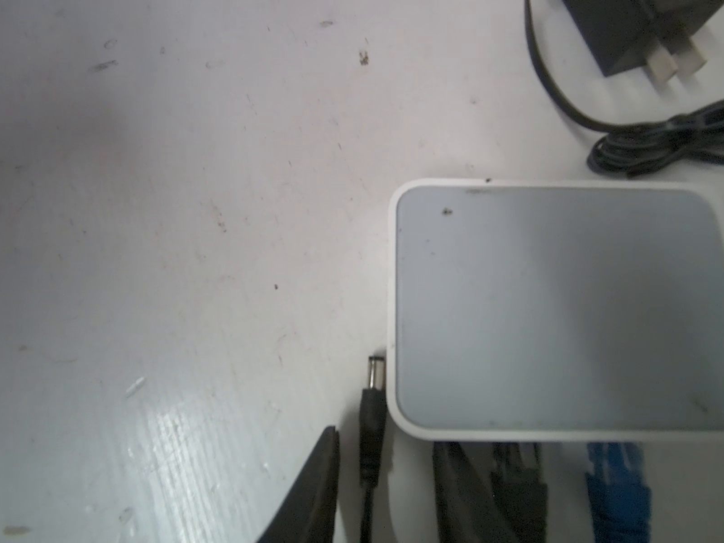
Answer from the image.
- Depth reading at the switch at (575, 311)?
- 8.3 cm
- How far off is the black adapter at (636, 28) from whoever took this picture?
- 10.3 cm
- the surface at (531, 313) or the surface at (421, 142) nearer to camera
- the surface at (531, 313)
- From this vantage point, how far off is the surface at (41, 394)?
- 11.1 cm
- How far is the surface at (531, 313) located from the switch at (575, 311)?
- 1.3 cm
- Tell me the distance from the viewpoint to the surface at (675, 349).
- 7.9 cm
